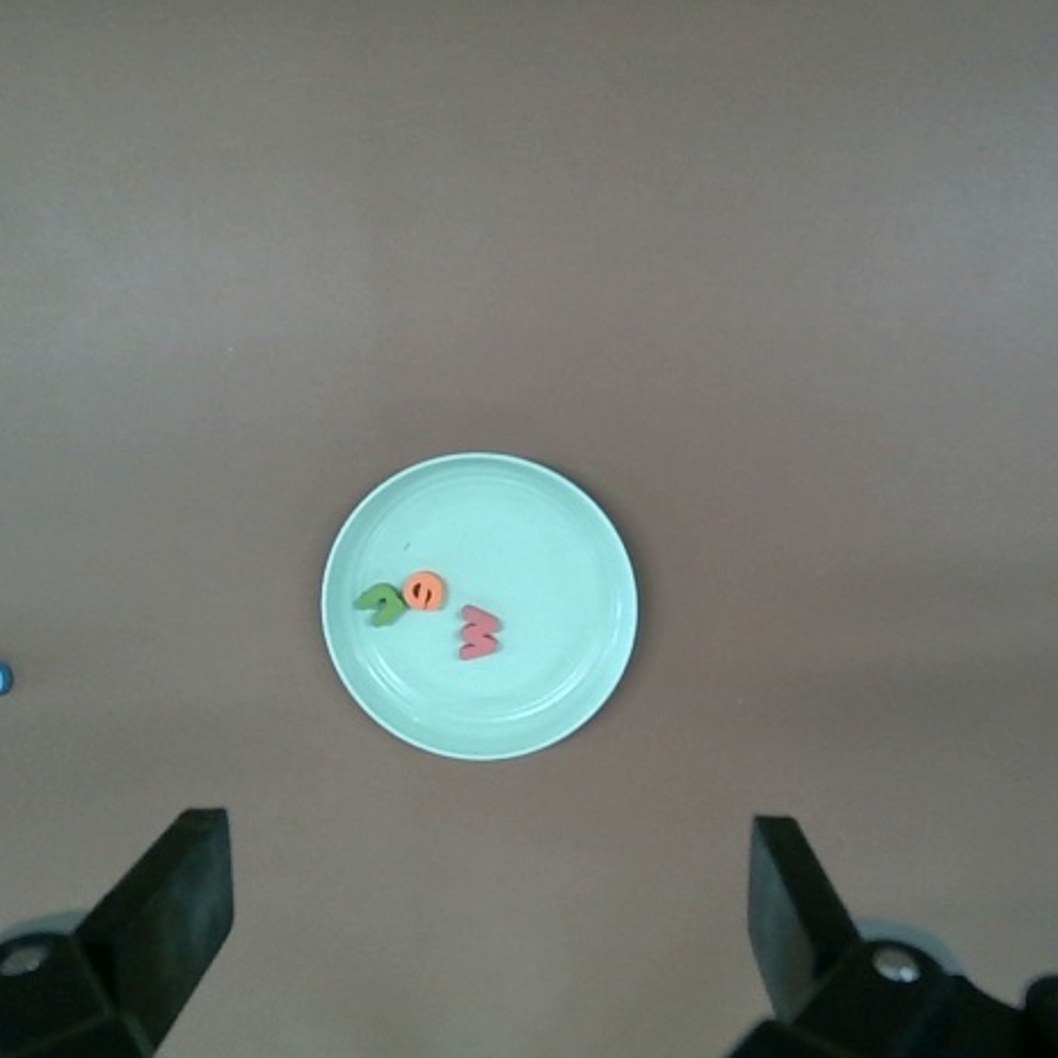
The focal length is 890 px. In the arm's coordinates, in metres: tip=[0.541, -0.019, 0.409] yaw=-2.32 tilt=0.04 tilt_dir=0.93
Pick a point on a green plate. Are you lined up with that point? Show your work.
Green plate: at (551, 535)
Going straight down, the gripper lands at: (556, 530)
Error right in the picture ≈ -0.003 m
Error up in the picture ≈ -0.004 m
Picture right, in the arm's axes = (cos(yaw), sin(yaw)) = (cos(-2.32), sin(-2.32)) = (-0.681, -0.732)
Picture up, in the arm's axes = (-sin(yaw), cos(yaw)) = (0.732, -0.681)
Move = error right · picture right + error up · picture up = -0.003 · (-0.681, -0.732) + (-0.004) · (0.732, -0.681) = (-0.001, 0.005) m
Goal = tip + move = (0.541, -0.019) + (-0.001, 0.005) = (0.540, -0.014) m
Distance to move = √((-0.001)² + 0.005²) = 0.005 m
Lined up (within 0.02 m)? 0.005 < 0.02, so yes
